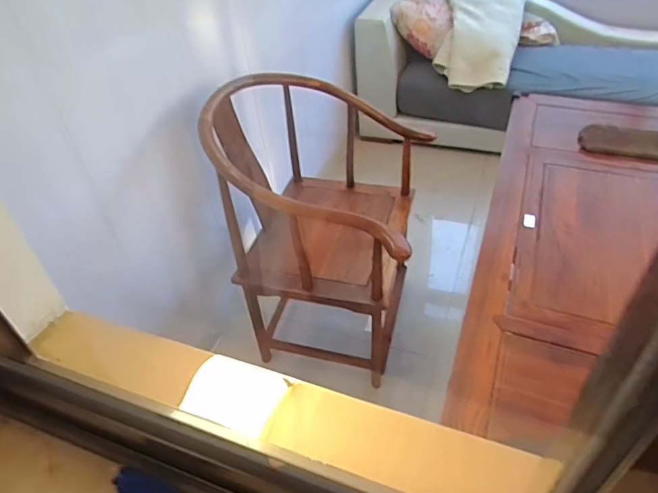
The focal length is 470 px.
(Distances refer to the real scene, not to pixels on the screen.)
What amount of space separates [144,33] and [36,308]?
79.9 cm

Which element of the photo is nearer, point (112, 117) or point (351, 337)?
point (112, 117)

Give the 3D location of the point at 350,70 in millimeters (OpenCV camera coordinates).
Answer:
(99, -821, 2211)

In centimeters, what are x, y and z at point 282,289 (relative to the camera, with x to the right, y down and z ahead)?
(-13.0, 12.0, 132.9)

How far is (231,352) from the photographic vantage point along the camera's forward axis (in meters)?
1.625

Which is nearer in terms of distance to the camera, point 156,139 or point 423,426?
point 423,426

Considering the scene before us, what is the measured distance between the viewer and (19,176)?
3.177 feet

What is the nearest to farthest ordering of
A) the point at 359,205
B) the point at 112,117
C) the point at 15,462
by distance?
the point at 15,462
the point at 112,117
the point at 359,205

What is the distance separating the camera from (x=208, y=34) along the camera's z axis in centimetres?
130.2

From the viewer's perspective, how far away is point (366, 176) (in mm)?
2216

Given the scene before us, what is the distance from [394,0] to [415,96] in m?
0.448

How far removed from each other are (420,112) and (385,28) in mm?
415

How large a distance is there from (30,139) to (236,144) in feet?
1.640

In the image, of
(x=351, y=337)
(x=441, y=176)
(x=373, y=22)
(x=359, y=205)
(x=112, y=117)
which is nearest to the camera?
(x=112, y=117)

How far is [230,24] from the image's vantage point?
53.86 inches

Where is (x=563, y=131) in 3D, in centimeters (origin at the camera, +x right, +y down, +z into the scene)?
(65.8, -32.3, 133.0)

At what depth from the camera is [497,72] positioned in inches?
81.24

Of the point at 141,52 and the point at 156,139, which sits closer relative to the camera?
the point at 141,52

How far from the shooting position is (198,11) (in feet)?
4.090

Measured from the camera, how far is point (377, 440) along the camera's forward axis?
0.484 m

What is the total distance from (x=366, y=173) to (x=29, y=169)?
1.474 m

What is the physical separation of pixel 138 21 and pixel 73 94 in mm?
253

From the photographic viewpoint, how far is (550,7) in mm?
2280
